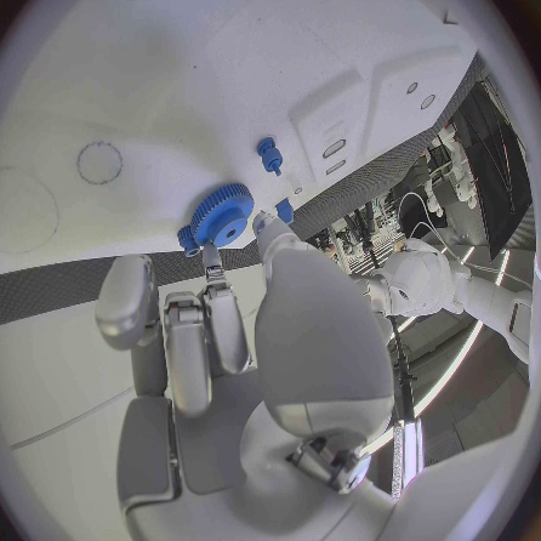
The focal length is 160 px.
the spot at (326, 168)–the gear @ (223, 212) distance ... 11.8 cm
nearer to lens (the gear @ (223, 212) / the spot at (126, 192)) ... the spot at (126, 192)
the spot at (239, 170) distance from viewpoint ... 12.0 cm
